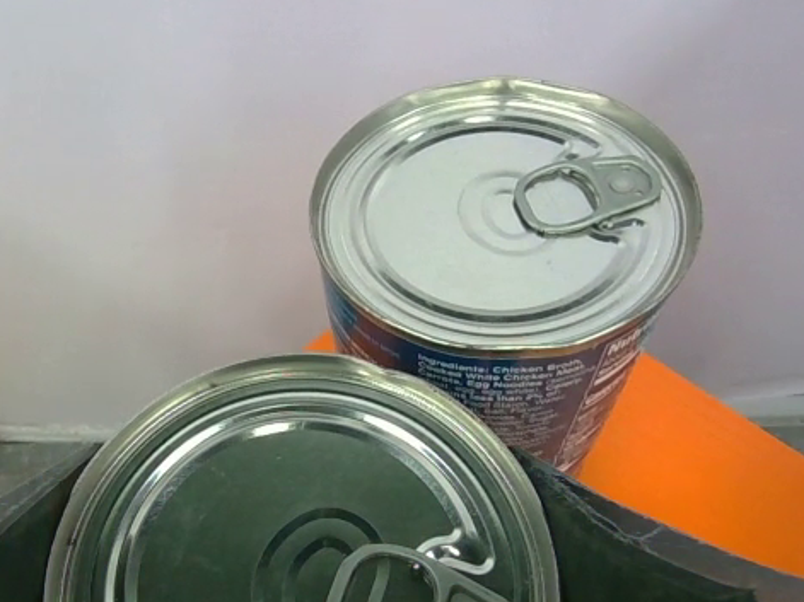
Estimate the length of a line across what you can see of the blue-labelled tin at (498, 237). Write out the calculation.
Actual size ~ 8.4 cm
Opposite edges: (335, 150), (652, 320)
Size in pixels = sqrt((652 - 335)**2 + (320 - 150)**2) = 360 px
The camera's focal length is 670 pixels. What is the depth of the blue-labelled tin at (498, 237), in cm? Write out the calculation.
Distance = focal length * actual size / size in pixels = 670 * 8.4 / 360 = 15.6 cm
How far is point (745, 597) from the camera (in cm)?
6.8
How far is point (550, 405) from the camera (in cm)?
14.9
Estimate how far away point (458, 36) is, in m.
0.31
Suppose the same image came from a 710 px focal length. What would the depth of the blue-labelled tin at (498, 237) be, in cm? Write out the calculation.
Distance = focal length * actual size / size in pixels = 710 * 8.4 / 360 = 16.6 cm
